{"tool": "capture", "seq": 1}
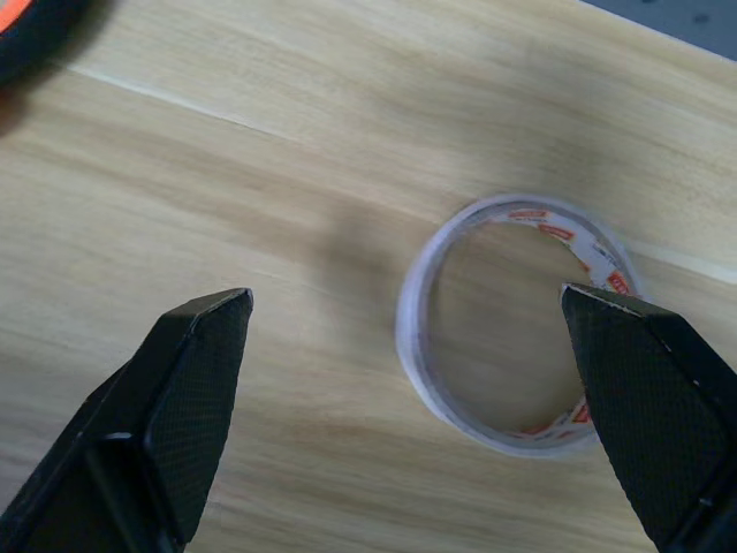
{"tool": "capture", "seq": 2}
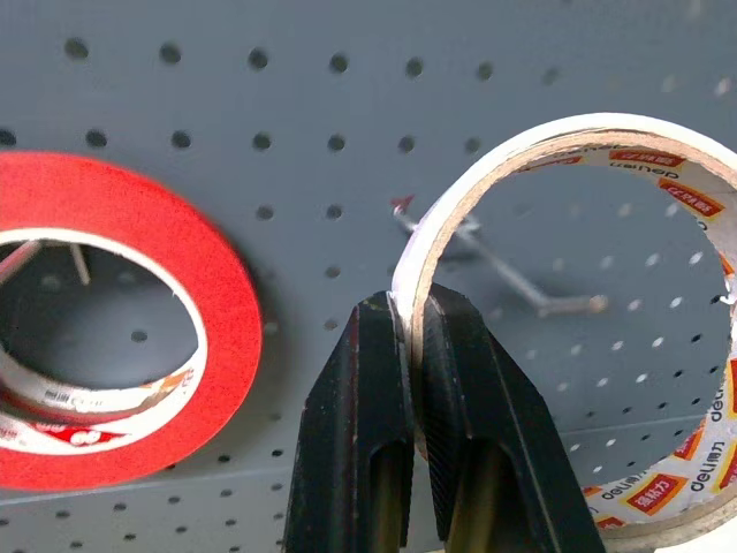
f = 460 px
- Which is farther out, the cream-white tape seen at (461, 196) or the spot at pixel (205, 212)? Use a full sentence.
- Of the cream-white tape seen at (461, 196) and the spot at pixel (205, 212), the one sitting further away is the spot at pixel (205, 212).
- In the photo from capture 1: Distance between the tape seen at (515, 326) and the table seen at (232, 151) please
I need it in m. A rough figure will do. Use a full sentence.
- The tape seen at (515, 326) and the table seen at (232, 151) are 0.12 meters apart.
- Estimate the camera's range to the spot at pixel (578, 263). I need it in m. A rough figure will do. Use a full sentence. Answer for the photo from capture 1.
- The z-distance from the camera to the spot at pixel (578, 263) is 0.18 meters.
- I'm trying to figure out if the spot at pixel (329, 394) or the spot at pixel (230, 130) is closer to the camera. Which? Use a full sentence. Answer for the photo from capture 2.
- Of the two, the spot at pixel (329, 394) and the spot at pixel (230, 130), the one nearest the camera is the spot at pixel (329, 394).
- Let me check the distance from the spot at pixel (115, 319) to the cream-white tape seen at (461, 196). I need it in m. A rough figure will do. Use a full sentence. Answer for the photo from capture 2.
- distance from the spot at pixel (115, 319) to the cream-white tape seen at (461, 196) is roughly 0.13 meters
